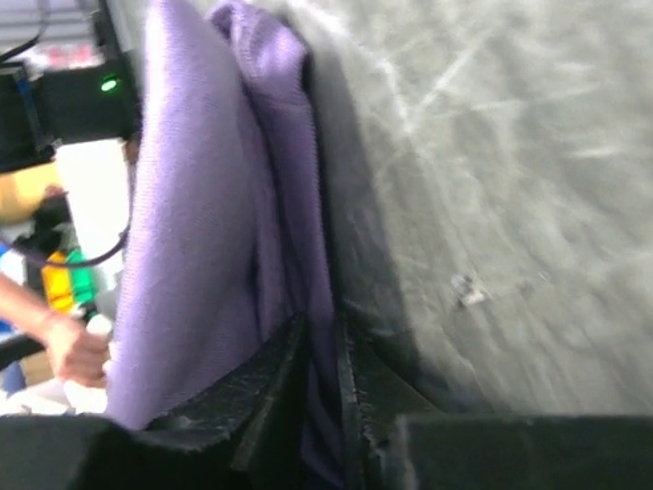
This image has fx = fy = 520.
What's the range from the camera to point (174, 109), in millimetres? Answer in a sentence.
From where the picture was taken, point (174, 109) is about 120 millimetres away.
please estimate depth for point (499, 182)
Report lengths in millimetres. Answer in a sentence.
The range from the camera to point (499, 182) is 82 millimetres.
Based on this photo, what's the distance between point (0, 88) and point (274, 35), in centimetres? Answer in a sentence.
The distance from point (0, 88) to point (274, 35) is 34.8 centimetres.
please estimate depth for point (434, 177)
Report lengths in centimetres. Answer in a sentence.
The estimated depth of point (434, 177) from the camera is 9.8 centimetres.
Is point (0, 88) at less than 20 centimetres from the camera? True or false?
false
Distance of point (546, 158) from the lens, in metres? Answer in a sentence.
Seen from the camera, point (546, 158) lies at a depth of 0.073 metres.
